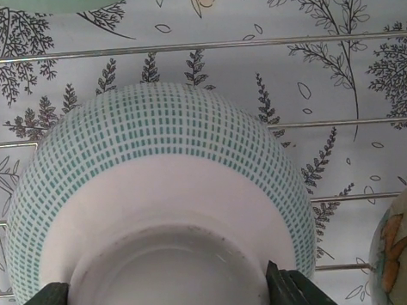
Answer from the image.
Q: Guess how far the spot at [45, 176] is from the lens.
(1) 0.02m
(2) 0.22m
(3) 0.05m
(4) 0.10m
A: 4
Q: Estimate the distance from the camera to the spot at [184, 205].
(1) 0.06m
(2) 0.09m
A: 2
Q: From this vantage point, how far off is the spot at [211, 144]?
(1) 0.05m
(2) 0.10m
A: 2
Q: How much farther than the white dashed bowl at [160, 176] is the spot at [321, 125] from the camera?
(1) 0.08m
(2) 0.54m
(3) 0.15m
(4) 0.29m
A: 1
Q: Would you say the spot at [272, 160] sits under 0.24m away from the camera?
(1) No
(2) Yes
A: 2
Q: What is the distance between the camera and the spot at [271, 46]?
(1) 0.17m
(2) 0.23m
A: 1
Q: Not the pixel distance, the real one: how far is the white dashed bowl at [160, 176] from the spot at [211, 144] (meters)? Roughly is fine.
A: 0.02m
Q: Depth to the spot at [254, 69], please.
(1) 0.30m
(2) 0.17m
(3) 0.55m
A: 2
